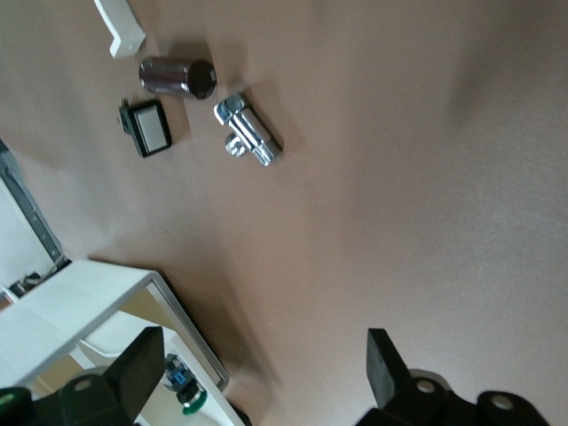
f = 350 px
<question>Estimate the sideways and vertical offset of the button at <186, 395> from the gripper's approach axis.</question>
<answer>left 124 mm / down 202 mm</answer>
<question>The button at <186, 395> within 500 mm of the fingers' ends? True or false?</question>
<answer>true</answer>
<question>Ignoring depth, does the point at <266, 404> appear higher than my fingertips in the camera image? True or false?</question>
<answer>false</answer>
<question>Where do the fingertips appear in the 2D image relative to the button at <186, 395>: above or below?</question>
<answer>above</answer>
